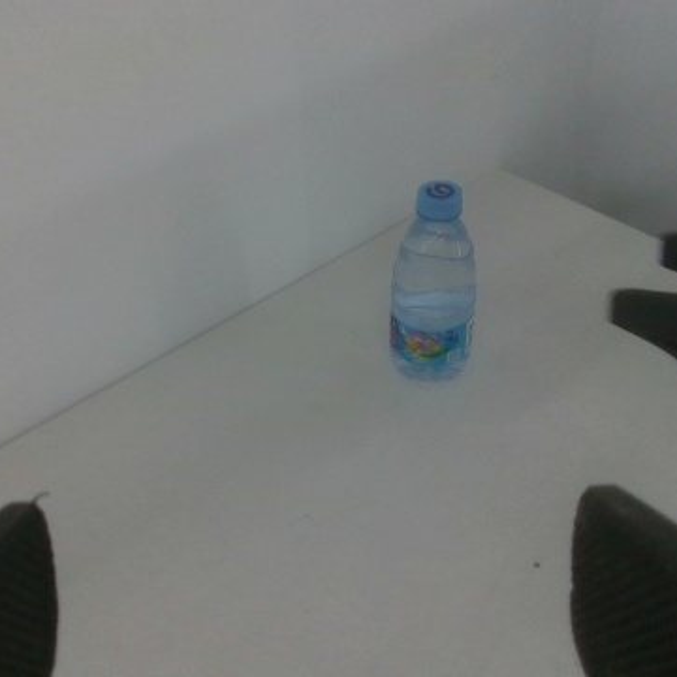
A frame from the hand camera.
**Question:** How wide should I open the fingers to get around the bottle? Measure in cm.
**Answer:** Approximately 6 cm

**Question:** What is the true length of the bottle, not its size in pixels? Measure in cm.
**Answer:** Approximately 16 cm

